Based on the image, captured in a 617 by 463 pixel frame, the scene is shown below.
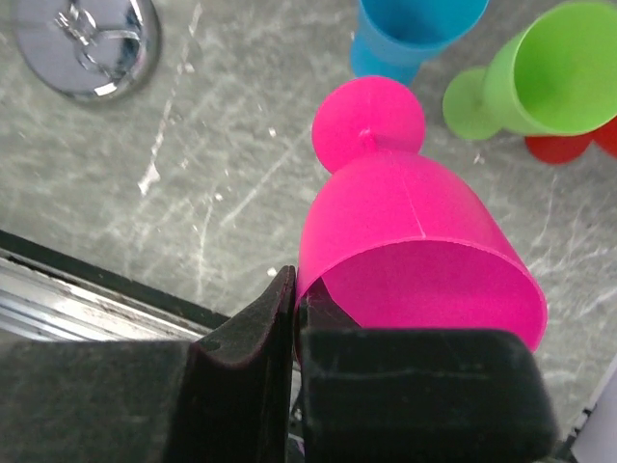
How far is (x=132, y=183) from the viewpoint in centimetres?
43.2

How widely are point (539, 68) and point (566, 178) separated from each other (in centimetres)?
16.4

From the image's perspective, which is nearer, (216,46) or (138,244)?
(216,46)

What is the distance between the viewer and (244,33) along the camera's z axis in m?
0.398

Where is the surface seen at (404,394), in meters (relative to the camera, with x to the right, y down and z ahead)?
(0.007, 0.014, 0.031)

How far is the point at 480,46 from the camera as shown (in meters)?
0.395

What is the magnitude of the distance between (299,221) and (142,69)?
23.1 centimetres

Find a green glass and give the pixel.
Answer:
(554,68)

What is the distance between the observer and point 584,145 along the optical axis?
408 mm

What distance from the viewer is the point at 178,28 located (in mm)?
399

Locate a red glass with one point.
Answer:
[569, 147]

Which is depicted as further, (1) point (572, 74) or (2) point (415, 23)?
(2) point (415, 23)

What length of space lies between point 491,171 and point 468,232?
13.92 inches

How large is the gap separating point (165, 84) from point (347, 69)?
0.650 feet

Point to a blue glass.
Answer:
[415, 33]

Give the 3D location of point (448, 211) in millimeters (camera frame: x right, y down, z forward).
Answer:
(40, -5, 114)

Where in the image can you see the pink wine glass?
[405,251]

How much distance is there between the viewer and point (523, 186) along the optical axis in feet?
1.382

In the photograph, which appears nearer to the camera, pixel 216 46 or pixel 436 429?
pixel 436 429

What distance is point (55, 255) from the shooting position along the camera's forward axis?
17.91 inches

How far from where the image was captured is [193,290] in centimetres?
45.4
